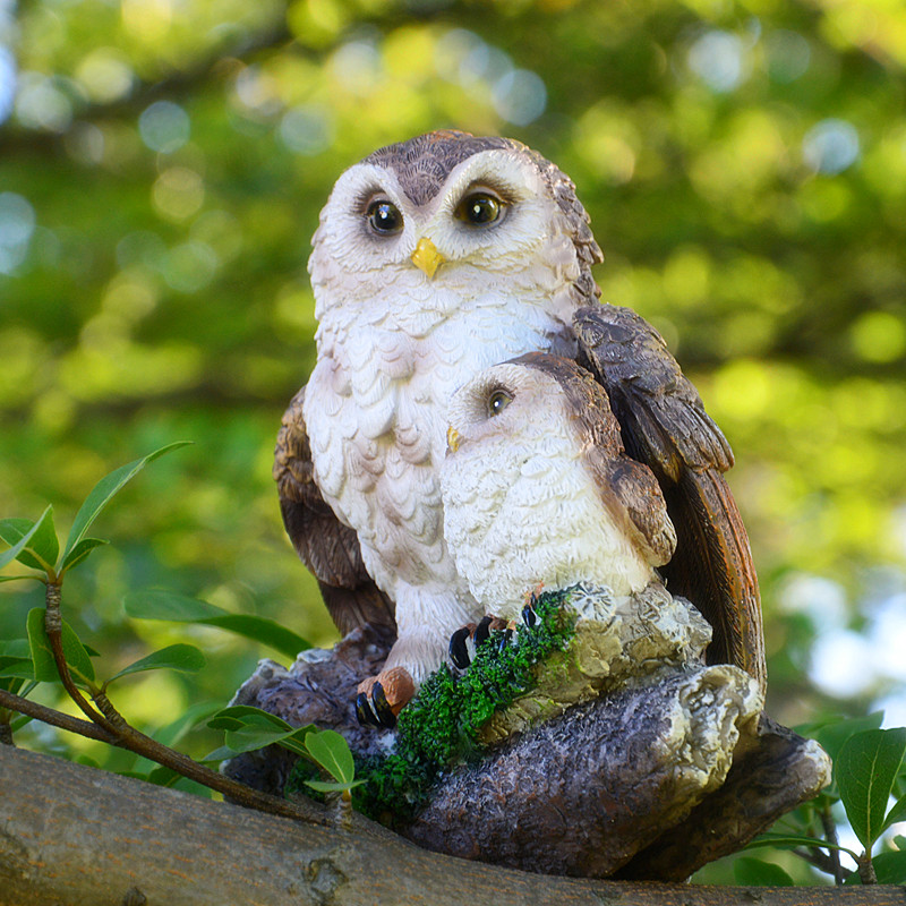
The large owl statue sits 449 mm from the camera.
